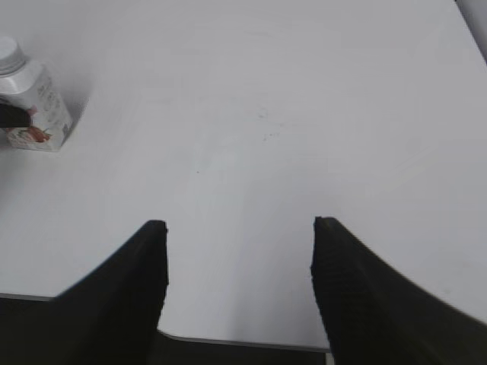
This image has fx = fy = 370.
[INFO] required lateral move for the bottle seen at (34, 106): Left
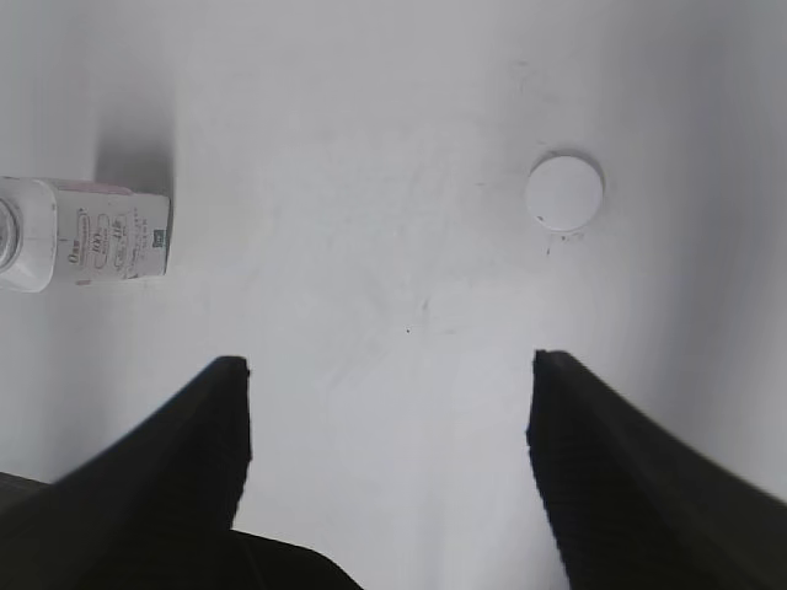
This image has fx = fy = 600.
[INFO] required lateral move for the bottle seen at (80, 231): Left
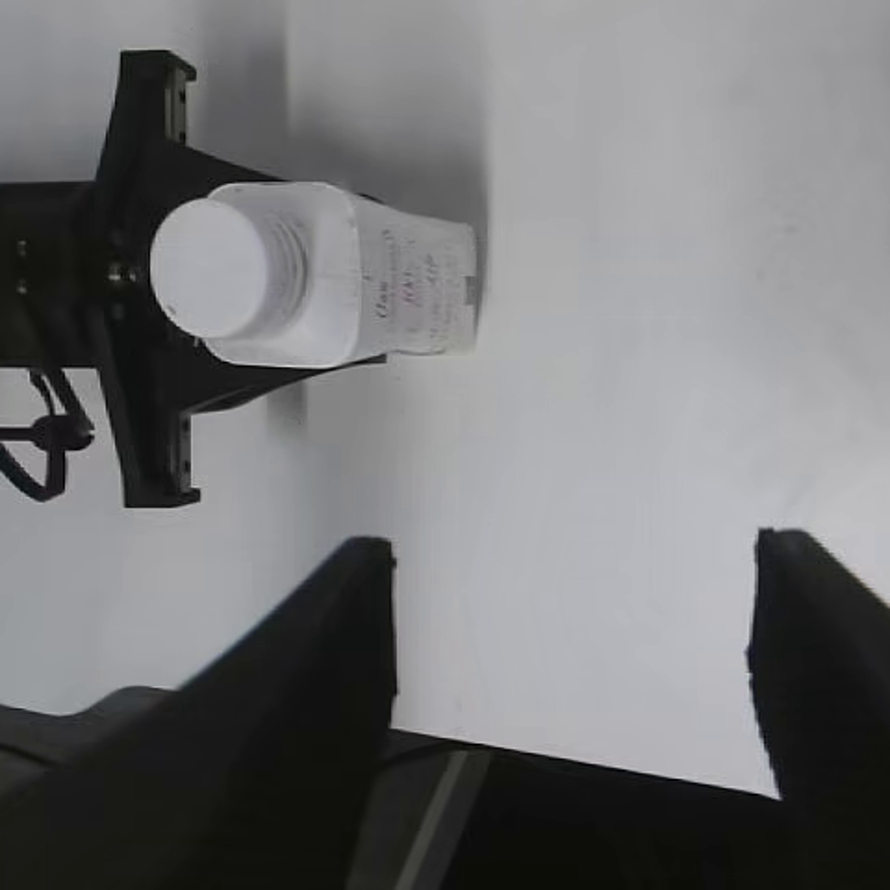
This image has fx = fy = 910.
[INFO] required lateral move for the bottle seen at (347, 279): Left
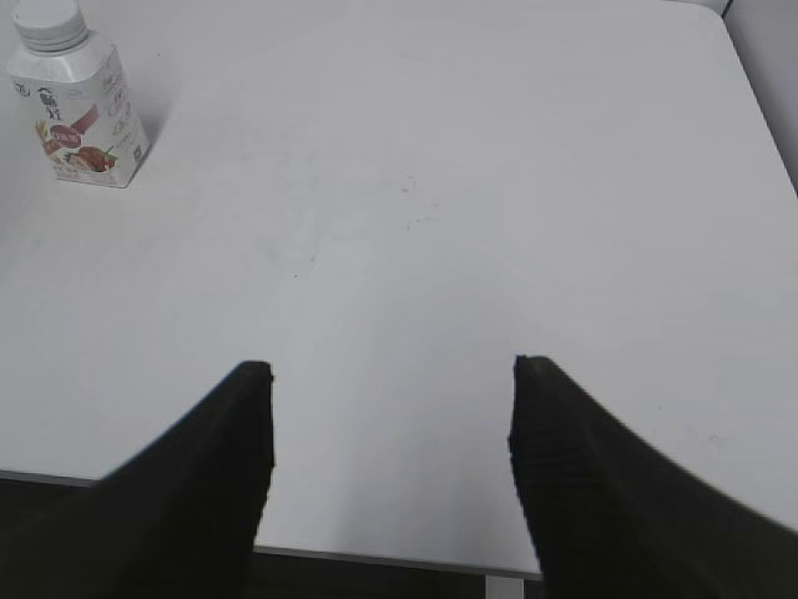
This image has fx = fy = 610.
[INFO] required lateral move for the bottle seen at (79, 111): Left
